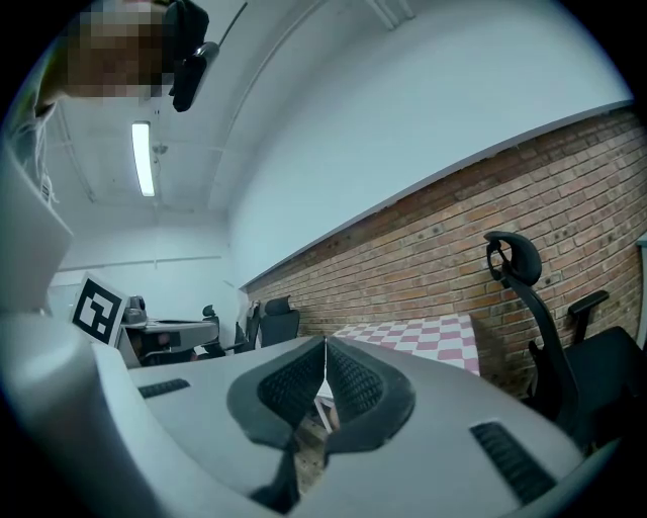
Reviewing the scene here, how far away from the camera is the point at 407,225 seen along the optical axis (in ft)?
2.583

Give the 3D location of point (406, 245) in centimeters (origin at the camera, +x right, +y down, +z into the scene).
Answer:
(46.1, -7.8, 80.0)

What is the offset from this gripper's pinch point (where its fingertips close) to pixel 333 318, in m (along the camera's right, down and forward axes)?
(0.073, 0.439, 1.116)

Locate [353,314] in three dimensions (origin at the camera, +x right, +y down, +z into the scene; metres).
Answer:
(0.207, 0.406, 1.079)

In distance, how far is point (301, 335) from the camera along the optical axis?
5.089 feet

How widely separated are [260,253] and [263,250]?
9.7 centimetres

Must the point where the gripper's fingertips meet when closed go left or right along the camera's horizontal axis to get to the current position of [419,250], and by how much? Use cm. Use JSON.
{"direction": "right", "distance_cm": 51.8}

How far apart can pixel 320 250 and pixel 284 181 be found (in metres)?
0.759

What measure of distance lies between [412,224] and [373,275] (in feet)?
1.301

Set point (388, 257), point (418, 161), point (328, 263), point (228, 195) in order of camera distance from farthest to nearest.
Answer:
point (228, 195)
point (328, 263)
point (388, 257)
point (418, 161)

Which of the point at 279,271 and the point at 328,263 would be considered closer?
the point at 328,263

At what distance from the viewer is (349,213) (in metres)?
0.893

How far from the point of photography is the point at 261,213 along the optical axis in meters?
1.718

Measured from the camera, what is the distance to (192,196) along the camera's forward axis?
230.9 cm

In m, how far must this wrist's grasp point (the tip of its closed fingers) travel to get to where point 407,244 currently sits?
0.847

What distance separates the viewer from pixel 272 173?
4.931 feet

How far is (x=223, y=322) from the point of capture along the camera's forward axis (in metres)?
2.414

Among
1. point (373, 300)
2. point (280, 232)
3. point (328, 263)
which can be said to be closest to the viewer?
point (373, 300)

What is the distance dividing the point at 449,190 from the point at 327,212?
740 millimetres

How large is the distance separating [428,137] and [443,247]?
1.826 feet

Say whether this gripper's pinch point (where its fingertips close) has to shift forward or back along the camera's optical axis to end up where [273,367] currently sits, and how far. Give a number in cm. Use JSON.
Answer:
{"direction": "back", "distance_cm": 4.0}

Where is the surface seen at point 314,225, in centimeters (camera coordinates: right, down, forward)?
(-7.5, -25.0, 110.4)

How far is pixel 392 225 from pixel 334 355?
0.890 metres

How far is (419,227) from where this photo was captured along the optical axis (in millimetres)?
746

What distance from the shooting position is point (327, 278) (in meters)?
1.246

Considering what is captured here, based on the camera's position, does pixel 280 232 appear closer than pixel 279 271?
Yes

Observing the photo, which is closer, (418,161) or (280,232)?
(418,161)
